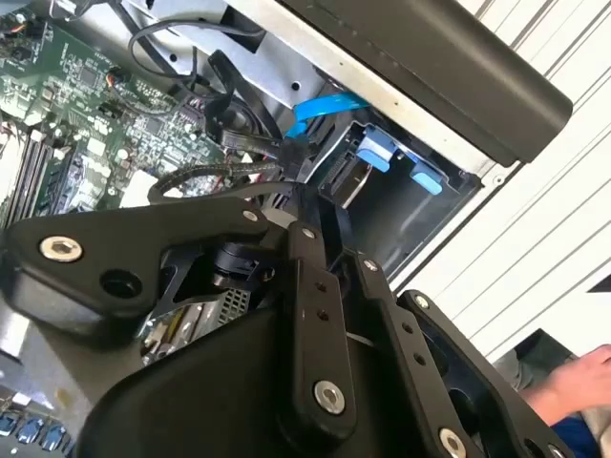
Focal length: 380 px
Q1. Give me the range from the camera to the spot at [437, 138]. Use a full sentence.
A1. The range from the camera to the spot at [437, 138] is 16.3 centimetres.

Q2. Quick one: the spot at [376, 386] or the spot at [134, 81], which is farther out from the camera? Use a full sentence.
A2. Comparing the spot at [134, 81] with the spot at [376, 386], the object at greater depth is the spot at [134, 81].

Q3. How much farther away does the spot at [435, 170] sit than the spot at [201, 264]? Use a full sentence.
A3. Compared with the spot at [201, 264], the spot at [435, 170] is farther from the lens by 8.0 centimetres.

